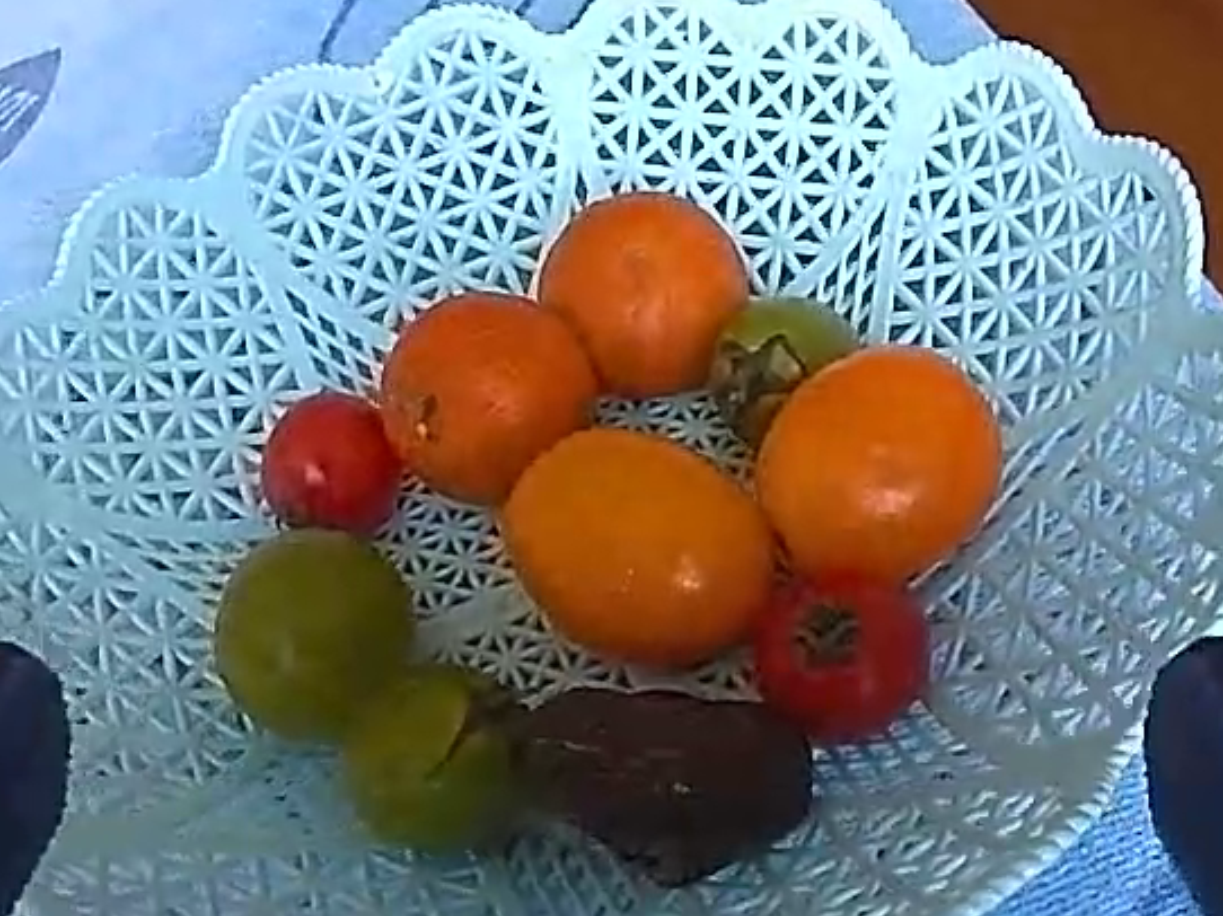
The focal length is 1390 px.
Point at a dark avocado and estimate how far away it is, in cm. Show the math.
Position in the image: (664, 779)
Opposite edges: (516, 780), (811, 798)
Apparent span = sqrt((811 - 516)^2 + (798 - 780)^2) = 296 px
Actual span: about 4.1 cm
Depth = focal length * actual span / apparent span = 1390 * 4.1 / 296 = 19.3 cm
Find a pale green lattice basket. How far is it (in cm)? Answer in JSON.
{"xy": [610, 129], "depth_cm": 29.5}
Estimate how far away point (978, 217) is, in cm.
25.4
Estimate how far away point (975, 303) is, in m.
0.251
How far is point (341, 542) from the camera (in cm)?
22.2
